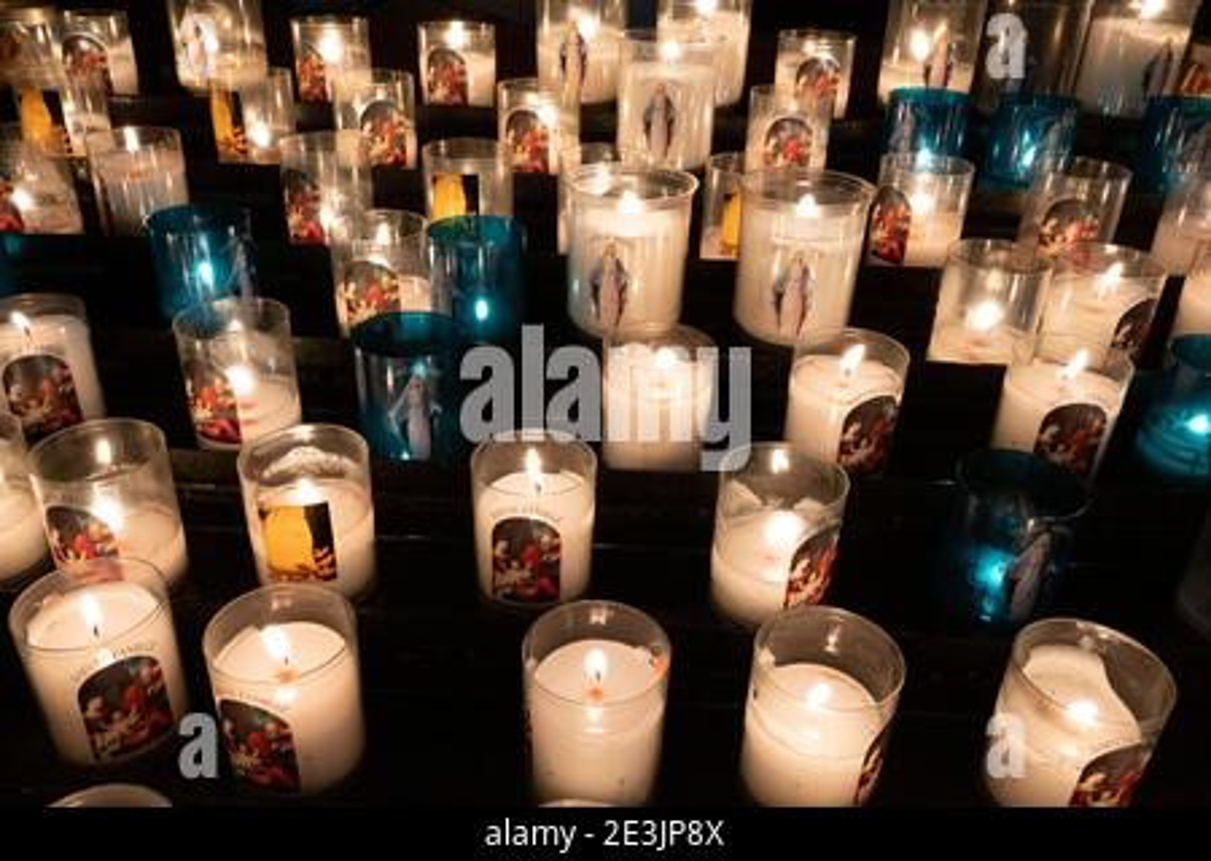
the blue glass candle holder near 1007,539 span: 6.8 cm.
sensor-to-blue glass candle holder near 1007,539 distance: 61.5 cm.
longest side of the glass candle holder near 286,687: 7.3 cm.
the blue glass candle holder near 1007,539 width, estimated: 4.6 cm.
the colorful label on candle jar near 125,708 width, estimated: 3.5 cm.
length (the rim of glass jar near 1085,636): 6.0 cm.
true distance the glass candle holder near 286,687 to the rim of glass jar near 1085,636: 28.8 cm.
the glass candle holder near 286,687 grasp width: 5.2 cm.
